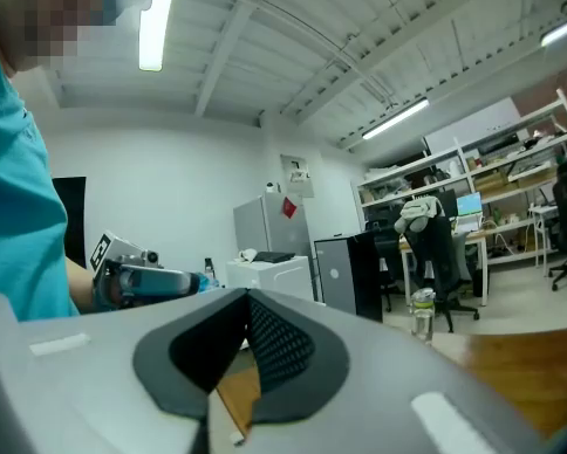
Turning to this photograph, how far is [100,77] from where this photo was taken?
92.1 centimetres

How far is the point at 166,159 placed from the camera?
1.706 m

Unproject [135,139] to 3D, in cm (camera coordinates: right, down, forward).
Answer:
(-176.0, -100.6, 148.7)

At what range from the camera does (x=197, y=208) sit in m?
1.885

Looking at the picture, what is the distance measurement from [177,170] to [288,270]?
1.769 meters

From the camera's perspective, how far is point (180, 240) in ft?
5.737

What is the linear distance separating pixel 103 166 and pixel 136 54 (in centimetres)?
137.3

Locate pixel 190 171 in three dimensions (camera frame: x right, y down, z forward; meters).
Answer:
(-1.118, -0.657, 1.866)

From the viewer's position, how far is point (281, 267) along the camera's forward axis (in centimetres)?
90.3

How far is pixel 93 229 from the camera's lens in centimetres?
120.3

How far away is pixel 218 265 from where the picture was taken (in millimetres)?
1970

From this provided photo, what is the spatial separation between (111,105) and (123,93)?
0.239 m

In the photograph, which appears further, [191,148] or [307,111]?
[307,111]

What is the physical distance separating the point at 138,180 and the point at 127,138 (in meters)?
0.603

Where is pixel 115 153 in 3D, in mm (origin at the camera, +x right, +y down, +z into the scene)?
(-1904, -780, 1345)

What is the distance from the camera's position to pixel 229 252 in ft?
6.778

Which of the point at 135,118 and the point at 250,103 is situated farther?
the point at 250,103

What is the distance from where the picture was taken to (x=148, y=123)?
1578 millimetres

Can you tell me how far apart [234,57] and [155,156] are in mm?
1558

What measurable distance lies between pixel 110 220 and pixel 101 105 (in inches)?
63.31

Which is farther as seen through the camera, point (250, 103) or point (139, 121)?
point (250, 103)
